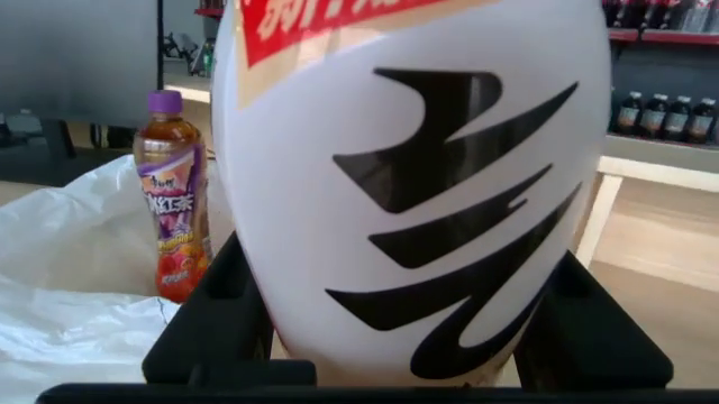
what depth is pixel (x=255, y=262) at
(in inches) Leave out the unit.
2.8
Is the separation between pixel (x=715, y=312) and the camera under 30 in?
Yes.
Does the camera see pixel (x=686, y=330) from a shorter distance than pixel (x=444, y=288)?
No.
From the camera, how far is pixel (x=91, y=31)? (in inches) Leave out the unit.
26.6
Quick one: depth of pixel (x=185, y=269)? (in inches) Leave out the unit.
15.5
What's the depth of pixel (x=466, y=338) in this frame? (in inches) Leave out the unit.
2.8
